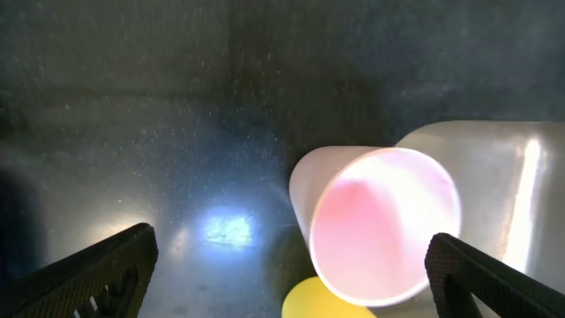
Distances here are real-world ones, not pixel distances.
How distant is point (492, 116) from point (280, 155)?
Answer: 19.7 cm
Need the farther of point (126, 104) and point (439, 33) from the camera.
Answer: point (439, 33)
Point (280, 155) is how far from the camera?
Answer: 20.2 cm
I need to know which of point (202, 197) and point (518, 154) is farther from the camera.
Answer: point (518, 154)
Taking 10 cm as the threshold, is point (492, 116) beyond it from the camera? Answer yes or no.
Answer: yes
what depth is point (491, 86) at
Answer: 24.5 cm
